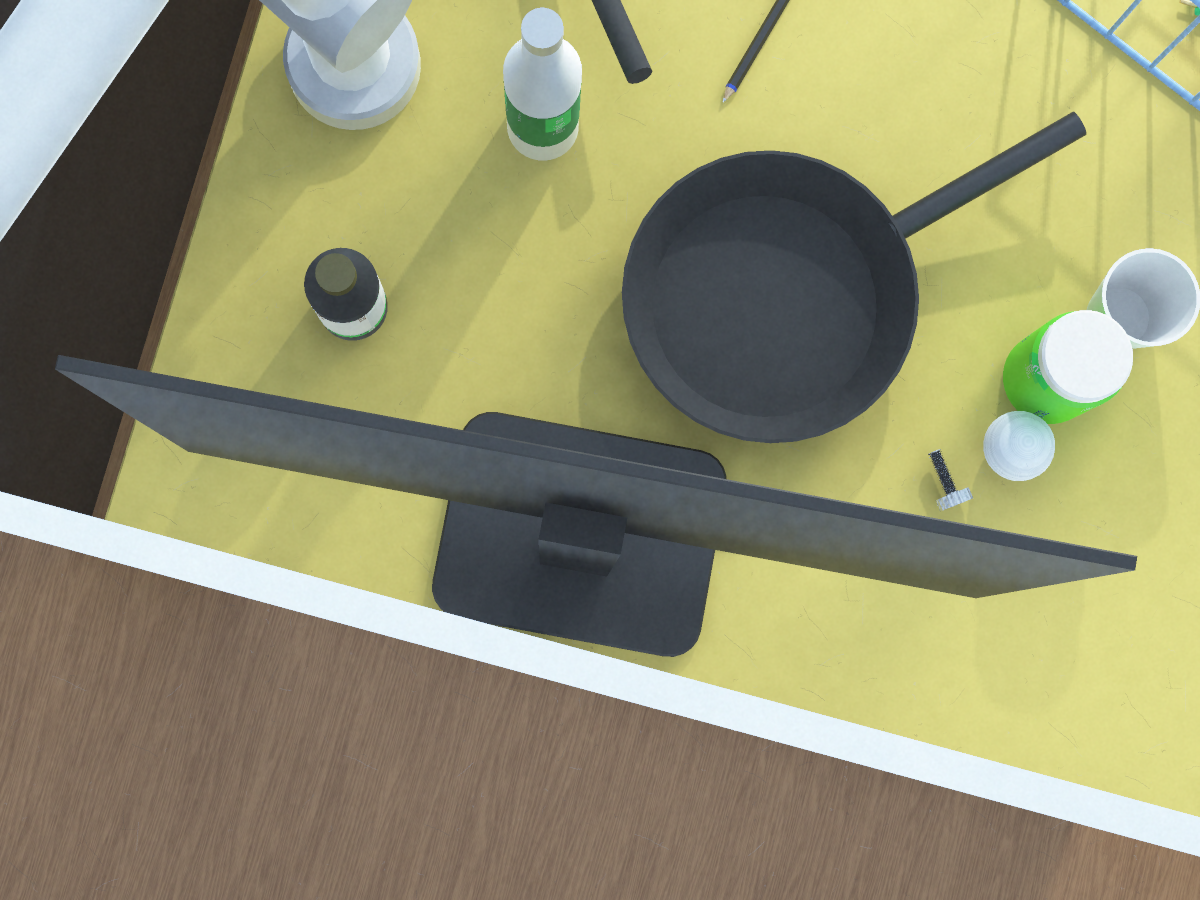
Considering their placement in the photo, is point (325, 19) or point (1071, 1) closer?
point (325, 19)

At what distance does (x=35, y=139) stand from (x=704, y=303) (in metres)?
0.625

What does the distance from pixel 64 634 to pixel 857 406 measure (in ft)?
3.837

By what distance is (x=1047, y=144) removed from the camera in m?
1.452

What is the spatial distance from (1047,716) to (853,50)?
57.6 cm

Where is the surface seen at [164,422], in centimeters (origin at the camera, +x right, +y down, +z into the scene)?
(-27.6, -1.7, 114.8)

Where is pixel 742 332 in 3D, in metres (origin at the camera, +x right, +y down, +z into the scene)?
(0.118, -0.097, 1.492)

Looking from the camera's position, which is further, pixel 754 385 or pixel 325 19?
pixel 754 385

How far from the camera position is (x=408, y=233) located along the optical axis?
1.498m

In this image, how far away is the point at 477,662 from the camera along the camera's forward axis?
2213 millimetres

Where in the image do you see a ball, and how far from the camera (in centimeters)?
(1019, 445), 143.5 centimeters

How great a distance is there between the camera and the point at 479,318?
4.892ft

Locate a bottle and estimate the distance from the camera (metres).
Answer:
(542, 88), 1.350 metres

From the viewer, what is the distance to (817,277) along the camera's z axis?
1.500m

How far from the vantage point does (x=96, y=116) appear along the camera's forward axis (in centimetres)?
183.7

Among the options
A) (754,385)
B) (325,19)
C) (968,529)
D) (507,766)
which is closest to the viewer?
(968,529)

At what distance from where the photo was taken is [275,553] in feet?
4.798

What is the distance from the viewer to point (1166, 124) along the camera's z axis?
1.529m

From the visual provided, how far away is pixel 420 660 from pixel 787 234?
0.912 metres
